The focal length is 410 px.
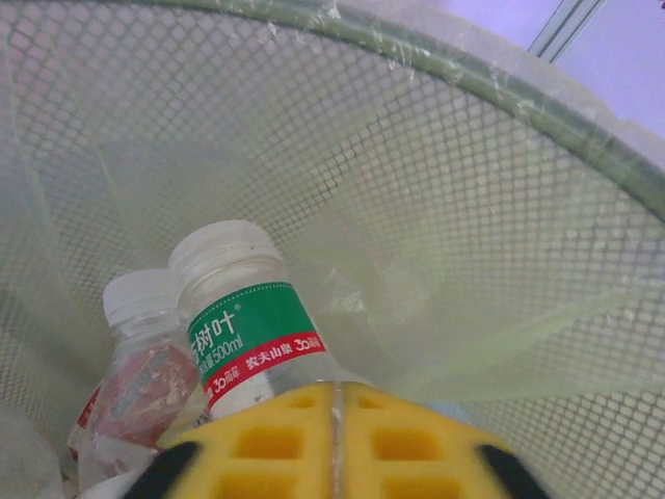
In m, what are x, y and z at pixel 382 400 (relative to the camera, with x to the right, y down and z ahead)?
(0.010, 0.029, 0.079)

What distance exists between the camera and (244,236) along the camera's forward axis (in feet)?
0.47

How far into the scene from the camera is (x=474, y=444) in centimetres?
6.3

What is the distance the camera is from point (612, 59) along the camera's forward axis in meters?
0.51

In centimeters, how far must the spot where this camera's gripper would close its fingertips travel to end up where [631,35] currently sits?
59.6

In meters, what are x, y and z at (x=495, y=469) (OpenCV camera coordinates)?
(0.023, 0.031, 0.057)

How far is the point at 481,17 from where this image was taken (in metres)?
0.46

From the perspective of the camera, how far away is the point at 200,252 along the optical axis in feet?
0.46

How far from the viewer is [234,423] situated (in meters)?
0.07

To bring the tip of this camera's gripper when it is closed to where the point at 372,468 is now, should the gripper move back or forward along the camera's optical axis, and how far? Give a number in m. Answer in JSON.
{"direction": "back", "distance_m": 0.038}

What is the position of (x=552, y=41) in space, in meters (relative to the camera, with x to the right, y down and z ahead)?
(0.293, -0.278, 0.540)

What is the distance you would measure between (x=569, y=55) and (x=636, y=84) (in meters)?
0.09

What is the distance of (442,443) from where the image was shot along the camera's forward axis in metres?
0.07

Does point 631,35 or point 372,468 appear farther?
point 631,35

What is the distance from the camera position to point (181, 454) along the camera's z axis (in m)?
0.06

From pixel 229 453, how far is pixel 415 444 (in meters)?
0.03

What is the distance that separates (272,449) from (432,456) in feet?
0.09

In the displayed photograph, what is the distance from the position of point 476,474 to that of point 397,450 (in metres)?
0.02

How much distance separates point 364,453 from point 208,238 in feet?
0.33

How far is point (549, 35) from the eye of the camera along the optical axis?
53.7 cm
